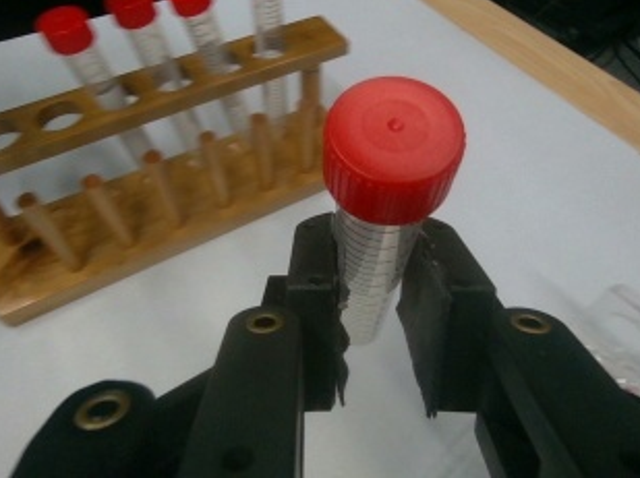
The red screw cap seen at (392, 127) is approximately 1.6 cm in width.
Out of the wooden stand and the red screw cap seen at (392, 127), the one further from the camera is the wooden stand.
